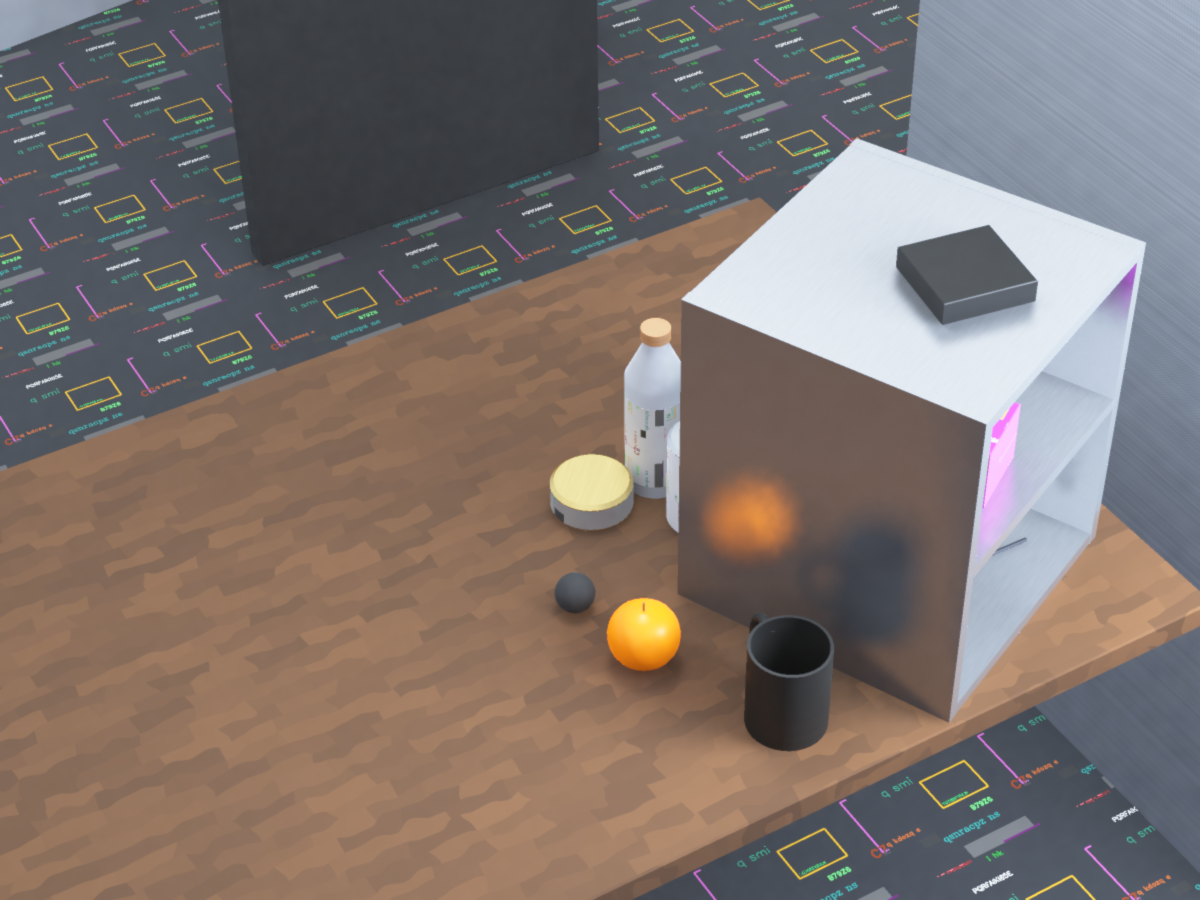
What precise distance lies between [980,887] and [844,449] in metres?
1.03

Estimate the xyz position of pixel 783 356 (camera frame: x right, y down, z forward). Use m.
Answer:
(0.159, -0.081, 2.065)

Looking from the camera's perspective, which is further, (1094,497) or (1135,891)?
(1135,891)

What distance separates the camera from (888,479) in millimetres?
2074

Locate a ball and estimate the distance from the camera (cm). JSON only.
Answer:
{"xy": [574, 592], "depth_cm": 229.5}

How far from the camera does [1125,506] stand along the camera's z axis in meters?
2.80

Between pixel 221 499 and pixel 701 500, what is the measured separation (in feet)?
1.74

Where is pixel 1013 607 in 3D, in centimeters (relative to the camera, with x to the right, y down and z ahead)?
(40.0, 15.2, 230.2)

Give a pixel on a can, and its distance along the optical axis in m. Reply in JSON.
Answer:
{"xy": [591, 492], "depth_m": 2.402}

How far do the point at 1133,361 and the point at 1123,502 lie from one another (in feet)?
0.65

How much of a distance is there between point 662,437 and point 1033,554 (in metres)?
0.39

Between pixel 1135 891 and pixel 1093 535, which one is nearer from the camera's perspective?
pixel 1093 535

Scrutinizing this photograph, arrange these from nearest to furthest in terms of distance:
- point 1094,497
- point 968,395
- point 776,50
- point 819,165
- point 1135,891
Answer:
point 968,395 → point 1094,497 → point 1135,891 → point 819,165 → point 776,50

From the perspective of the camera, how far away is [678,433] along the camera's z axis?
7.722 feet

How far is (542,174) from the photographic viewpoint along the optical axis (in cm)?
409.1

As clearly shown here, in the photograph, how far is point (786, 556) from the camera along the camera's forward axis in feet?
7.26

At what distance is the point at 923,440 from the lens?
6.634ft

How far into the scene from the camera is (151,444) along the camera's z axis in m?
2.52

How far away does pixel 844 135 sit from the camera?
4170mm
